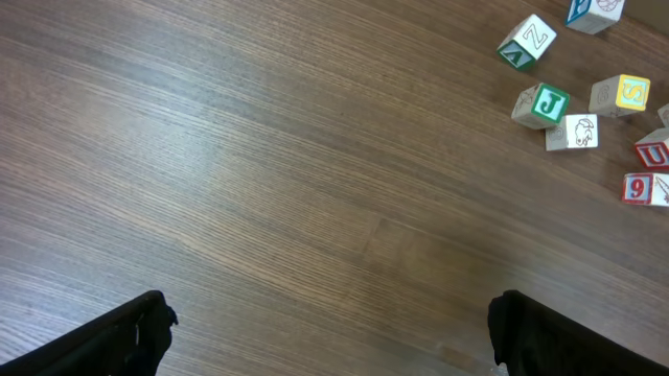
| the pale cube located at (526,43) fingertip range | 31.8cm. |
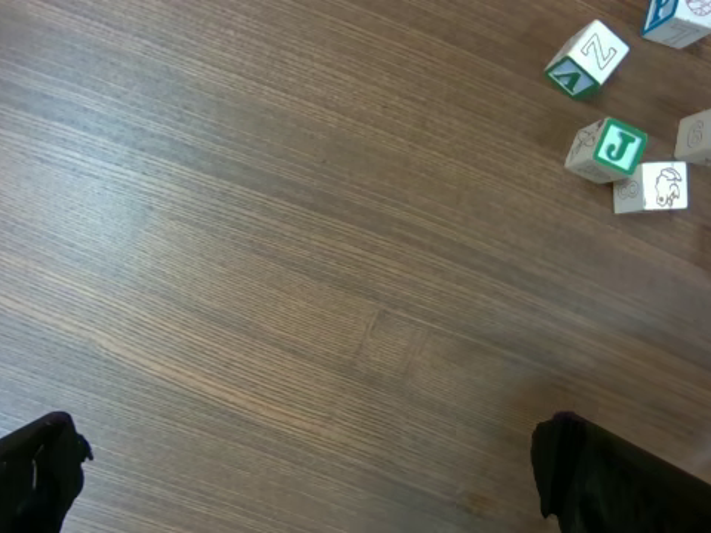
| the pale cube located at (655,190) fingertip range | 31.8cm. |
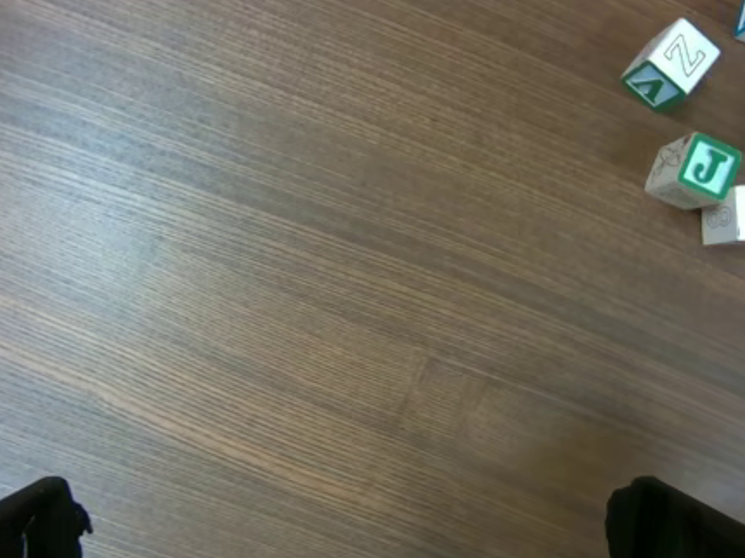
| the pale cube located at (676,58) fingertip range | 32.3cm. |
